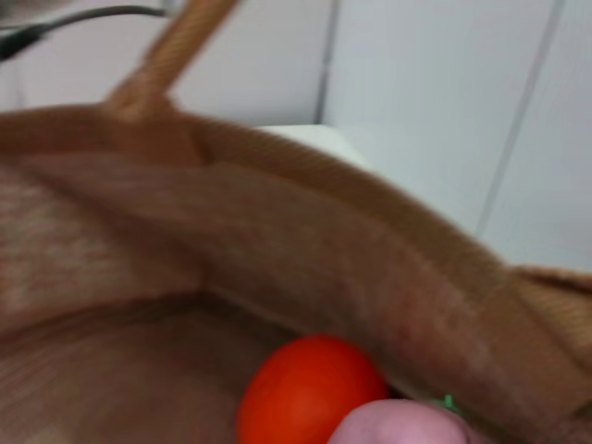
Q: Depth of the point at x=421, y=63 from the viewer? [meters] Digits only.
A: 0.578
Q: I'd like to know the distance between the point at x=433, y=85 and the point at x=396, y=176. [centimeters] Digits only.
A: 11.7
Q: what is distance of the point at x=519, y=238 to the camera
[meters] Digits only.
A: 0.467
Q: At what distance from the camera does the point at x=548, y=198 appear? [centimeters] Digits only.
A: 43.2
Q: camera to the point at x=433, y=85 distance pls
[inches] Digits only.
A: 22.1
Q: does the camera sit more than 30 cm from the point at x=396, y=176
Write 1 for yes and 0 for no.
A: 1
